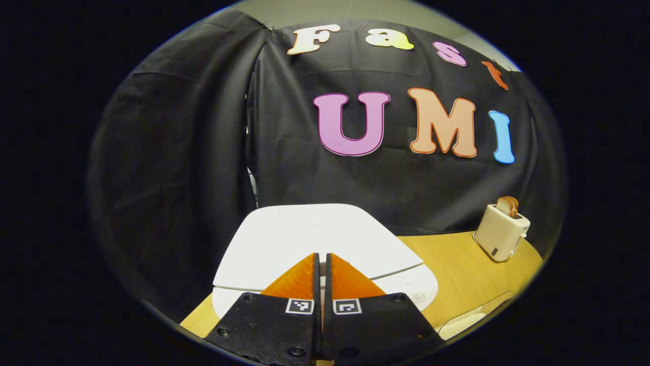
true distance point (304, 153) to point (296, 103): 27 cm.
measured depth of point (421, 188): 58 cm.
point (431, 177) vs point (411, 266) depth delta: 42 cm.
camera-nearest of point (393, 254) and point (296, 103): Point (393, 254).
